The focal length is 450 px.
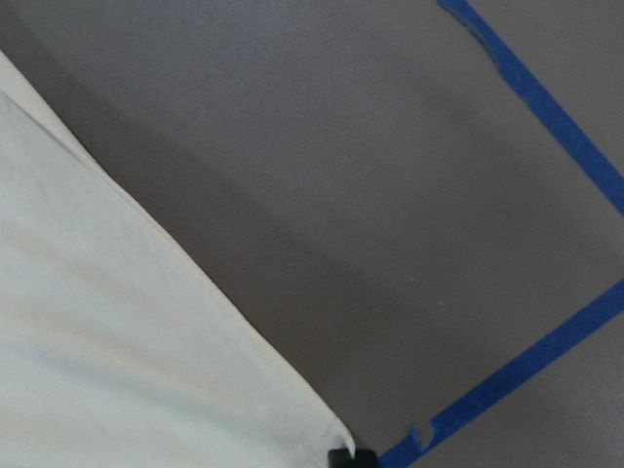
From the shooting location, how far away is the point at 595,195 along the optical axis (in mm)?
186

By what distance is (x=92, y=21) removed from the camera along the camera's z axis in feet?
0.731

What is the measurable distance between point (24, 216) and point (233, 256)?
4.12 inches

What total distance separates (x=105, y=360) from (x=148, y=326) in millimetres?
26

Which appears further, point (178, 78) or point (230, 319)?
point (178, 78)

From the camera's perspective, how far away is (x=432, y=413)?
0.195m

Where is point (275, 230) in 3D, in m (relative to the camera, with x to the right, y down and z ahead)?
(-0.017, -0.001, 0.207)

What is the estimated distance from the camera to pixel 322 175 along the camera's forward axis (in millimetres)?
204

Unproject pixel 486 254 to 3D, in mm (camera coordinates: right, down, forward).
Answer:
(74, 10, 193)

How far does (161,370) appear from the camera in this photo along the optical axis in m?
0.198

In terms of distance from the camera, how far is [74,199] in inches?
8.52

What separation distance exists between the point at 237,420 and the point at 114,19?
0.198m

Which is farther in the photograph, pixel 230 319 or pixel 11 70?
pixel 11 70

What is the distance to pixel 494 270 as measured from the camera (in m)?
0.192

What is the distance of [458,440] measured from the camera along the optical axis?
7.59 inches

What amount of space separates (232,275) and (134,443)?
8.7cm

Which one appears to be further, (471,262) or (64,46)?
(64,46)

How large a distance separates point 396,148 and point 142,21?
0.451 feet

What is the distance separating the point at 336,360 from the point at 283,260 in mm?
51

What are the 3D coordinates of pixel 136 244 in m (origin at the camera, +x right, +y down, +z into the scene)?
(-0.082, 0.005, 0.208)

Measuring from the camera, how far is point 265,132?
0.684 ft
